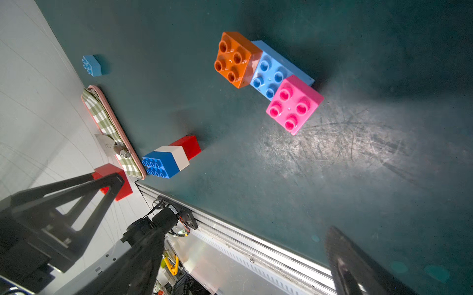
Splitting the photo into two halves along a vertical line through the gripper, is the red lego brick at (x=189, y=143) found in the left or right part? Left.
If the image's left-right axis were reversed, which side of the pink brick at (x=296, y=100) would the red lego brick at (x=189, y=143) be on: left or right? Right.
Would a camera move just long enough to touch the orange brick at (x=239, y=55) be too short to touch the red lego brick at (x=189, y=143)? Yes.
Reading the image line by line, starting at the top like a page of text, which of the red lego brick at (x=189, y=143) or the orange brick at (x=239, y=55) comes earlier? The orange brick.
